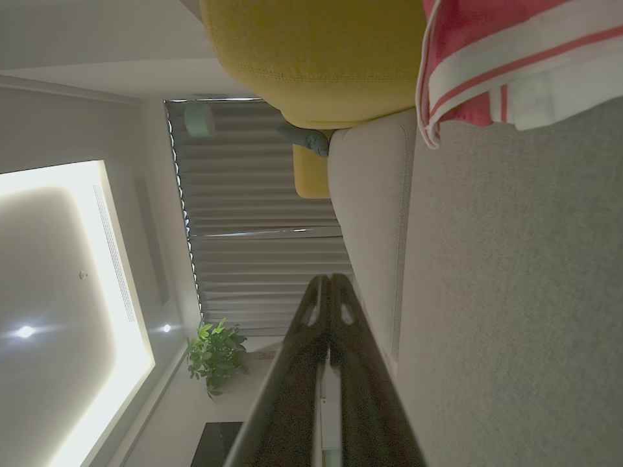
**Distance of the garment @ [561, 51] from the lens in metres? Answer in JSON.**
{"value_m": 0.12}

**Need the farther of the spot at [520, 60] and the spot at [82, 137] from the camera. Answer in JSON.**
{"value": "spot at [82, 137]"}

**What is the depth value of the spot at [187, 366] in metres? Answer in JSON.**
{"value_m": 3.89}

